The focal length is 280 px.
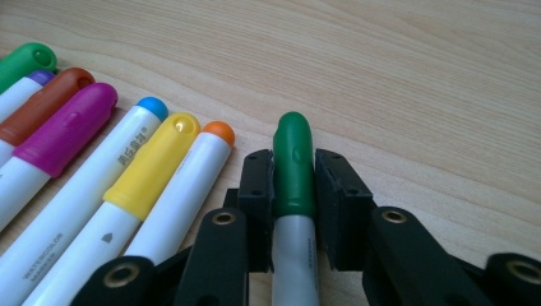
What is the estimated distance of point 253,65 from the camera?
15.6 cm

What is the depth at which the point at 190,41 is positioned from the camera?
6.60 inches

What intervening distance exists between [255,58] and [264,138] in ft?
0.187

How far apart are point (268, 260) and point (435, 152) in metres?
0.095

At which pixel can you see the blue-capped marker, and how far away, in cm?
(96,172), 10.5 cm

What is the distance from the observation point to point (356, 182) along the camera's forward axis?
0.244 ft

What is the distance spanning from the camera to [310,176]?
0.093 meters

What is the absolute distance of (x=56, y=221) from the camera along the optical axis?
0.310ft

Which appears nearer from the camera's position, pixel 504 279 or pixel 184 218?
pixel 504 279

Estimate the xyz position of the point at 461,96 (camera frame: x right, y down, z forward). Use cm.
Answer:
(9.9, -2.9, 14.2)

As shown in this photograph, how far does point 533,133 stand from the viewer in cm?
12.9

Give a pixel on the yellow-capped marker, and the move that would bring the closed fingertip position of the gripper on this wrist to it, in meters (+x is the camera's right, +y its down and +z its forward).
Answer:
(96,235), offset (-0.068, 0.021, -0.019)

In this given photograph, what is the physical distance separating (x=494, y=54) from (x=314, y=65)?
10.4cm

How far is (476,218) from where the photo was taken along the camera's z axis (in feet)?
0.355

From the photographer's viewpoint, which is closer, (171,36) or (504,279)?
(504,279)

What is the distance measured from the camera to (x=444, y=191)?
0.375 ft

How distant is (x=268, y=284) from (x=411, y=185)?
74 millimetres

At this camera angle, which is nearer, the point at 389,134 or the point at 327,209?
the point at 327,209

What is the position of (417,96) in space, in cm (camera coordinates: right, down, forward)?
(7.6, -2.9, 14.2)
